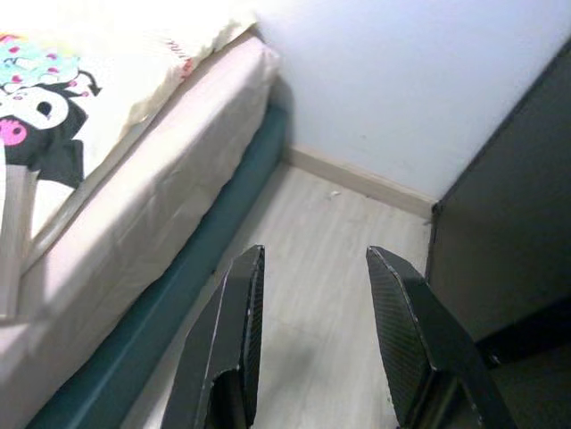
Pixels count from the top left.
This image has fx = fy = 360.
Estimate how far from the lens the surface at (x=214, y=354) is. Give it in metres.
~0.068 metres
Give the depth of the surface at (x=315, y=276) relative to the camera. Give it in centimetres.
~92.8 centimetres
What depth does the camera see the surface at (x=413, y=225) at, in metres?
~1.057 metres
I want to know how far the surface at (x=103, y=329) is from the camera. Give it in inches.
~22.1 inches
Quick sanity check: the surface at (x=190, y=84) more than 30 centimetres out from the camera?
yes
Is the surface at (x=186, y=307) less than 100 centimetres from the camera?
yes
